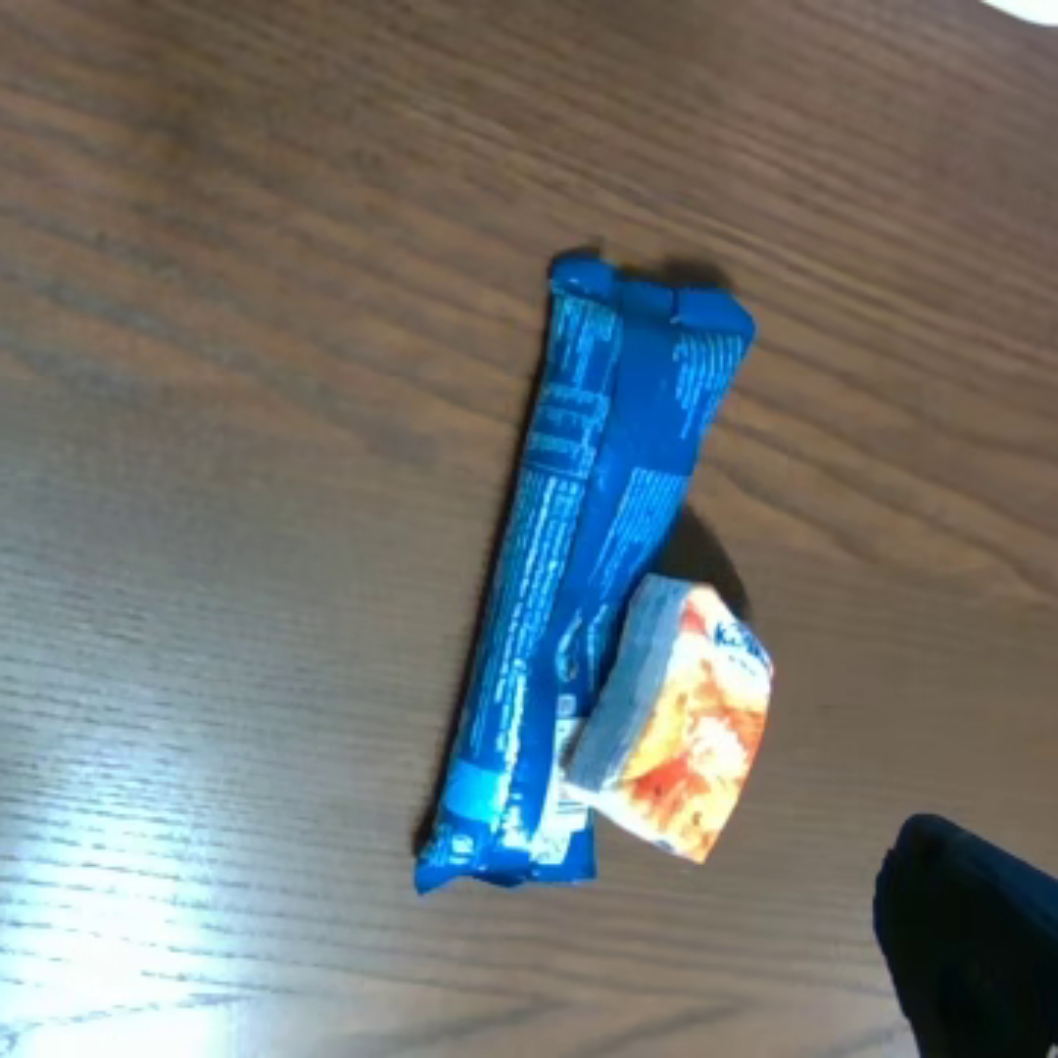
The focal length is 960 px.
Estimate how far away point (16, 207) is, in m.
0.240
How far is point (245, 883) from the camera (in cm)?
30.1
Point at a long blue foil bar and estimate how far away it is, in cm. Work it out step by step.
Position in the image: (650, 339)
Opposite edges: (521, 884), (657, 282)
Size in the image = sqrt((657 - 521)^2 + (884 - 282)^2) = 617 px
Actual size ≈ 18.7 cm
Distance = focal length * actual size / size in the image = 960 * 18.7 / 617 = 29.1 cm
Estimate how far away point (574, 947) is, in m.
0.342
